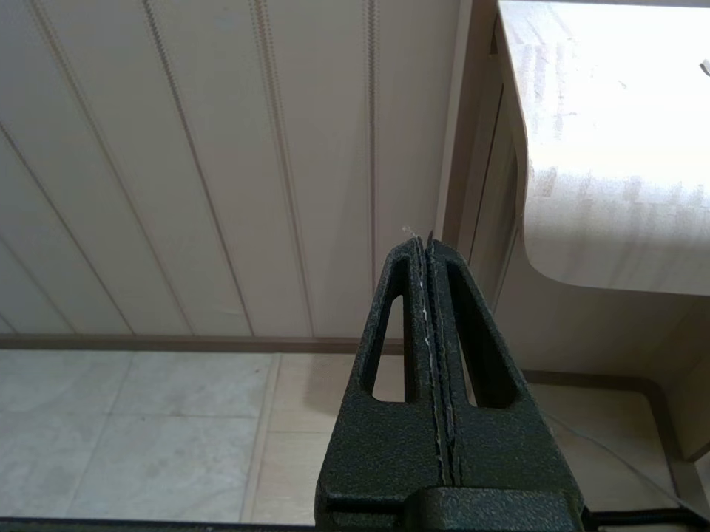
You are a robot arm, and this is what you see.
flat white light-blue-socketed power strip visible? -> No
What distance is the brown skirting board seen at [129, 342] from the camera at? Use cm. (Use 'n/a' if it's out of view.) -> 99.2 cm
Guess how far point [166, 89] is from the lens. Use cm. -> 60.5 cm
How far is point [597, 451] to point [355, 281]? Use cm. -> 54.0 cm
